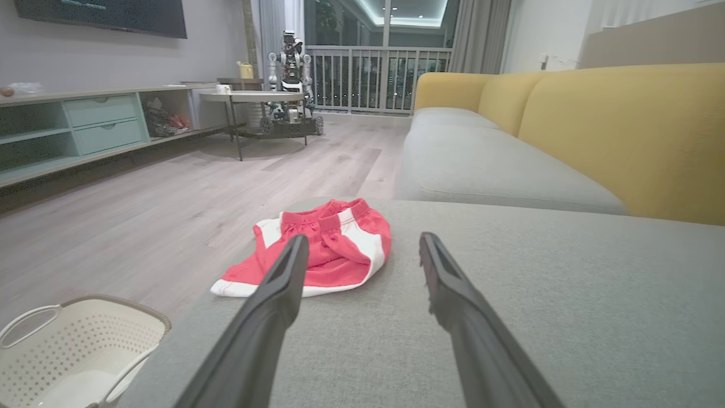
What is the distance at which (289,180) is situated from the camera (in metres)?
1.78

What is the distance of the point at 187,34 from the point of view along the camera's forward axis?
8.467 feet

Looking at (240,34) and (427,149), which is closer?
(427,149)

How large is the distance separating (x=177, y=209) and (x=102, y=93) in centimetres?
91.5

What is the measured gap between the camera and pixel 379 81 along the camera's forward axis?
158.46 inches

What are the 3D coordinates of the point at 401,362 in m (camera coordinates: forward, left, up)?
(0.236, -0.034, -0.137)

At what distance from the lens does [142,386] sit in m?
0.23

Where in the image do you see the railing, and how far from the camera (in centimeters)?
(367, 73), 404.4 centimeters

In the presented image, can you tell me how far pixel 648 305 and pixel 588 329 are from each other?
0.09 m

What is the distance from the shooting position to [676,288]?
0.31m

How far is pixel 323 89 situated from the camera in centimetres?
423.8

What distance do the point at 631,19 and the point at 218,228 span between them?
2.40 m

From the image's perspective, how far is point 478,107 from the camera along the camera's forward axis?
2.78 metres

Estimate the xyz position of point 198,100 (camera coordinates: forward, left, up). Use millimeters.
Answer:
(2329, 1354, 853)

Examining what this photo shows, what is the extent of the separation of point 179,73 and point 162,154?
829 millimetres

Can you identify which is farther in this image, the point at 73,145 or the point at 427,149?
the point at 73,145

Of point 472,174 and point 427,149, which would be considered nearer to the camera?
point 472,174

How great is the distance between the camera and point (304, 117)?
3052mm
